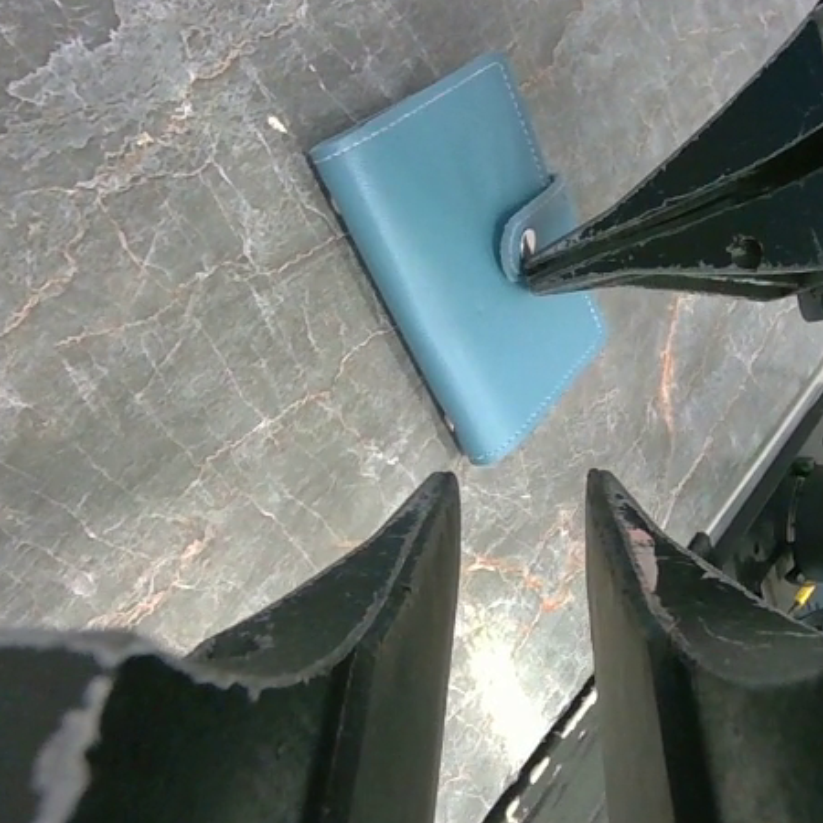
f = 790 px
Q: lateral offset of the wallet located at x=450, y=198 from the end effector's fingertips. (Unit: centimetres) Left by 2.0cm.
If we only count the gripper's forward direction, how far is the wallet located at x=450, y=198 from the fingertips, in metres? ~0.108m.
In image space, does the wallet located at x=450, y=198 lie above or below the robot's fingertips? Above.
